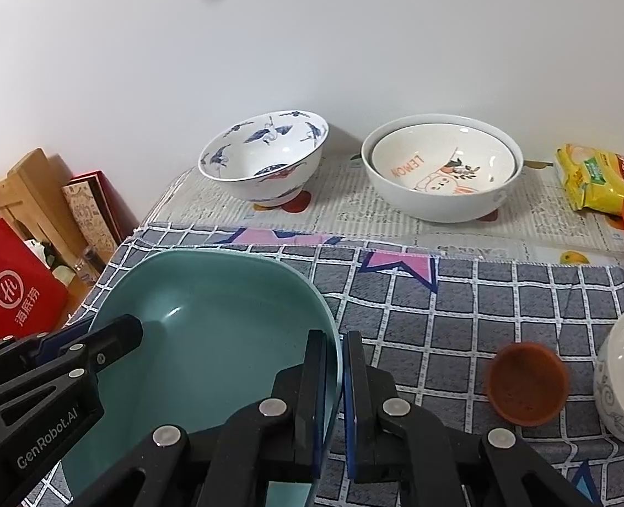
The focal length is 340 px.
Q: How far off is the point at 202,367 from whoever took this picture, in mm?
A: Its depth is about 155 millimeters.
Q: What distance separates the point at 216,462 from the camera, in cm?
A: I'd say 6.0 centimeters.
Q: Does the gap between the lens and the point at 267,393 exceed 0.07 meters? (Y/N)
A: Y
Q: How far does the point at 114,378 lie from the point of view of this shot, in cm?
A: The depth is 14.5 centimeters.
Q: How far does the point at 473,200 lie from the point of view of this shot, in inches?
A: 12.0 inches or so.
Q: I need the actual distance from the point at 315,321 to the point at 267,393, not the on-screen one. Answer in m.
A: Just about 0.039 meters.
